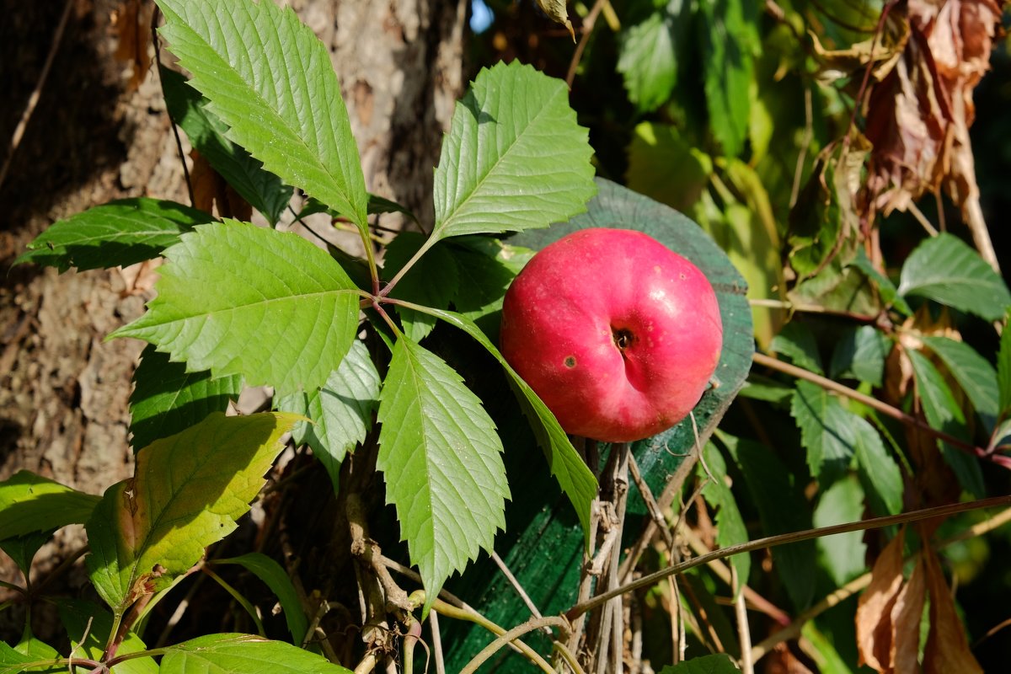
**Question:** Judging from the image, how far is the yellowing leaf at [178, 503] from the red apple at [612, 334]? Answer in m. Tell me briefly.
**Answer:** Best guess: 0.15 m.

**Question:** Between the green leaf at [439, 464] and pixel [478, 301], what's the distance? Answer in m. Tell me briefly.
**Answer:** Close to 0.09 m.

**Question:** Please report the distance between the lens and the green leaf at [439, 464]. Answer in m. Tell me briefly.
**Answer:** 0.35 m, roughly.

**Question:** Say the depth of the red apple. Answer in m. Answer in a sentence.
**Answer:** The depth is 0.40 m.

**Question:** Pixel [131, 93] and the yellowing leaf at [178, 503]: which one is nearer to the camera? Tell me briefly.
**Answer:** the yellowing leaf at [178, 503]

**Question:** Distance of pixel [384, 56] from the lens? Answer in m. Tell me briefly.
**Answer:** Approximately 0.59 m.

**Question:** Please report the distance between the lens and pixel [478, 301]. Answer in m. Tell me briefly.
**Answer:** Looks like 0.42 m.

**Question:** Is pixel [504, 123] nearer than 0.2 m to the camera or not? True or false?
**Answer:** False

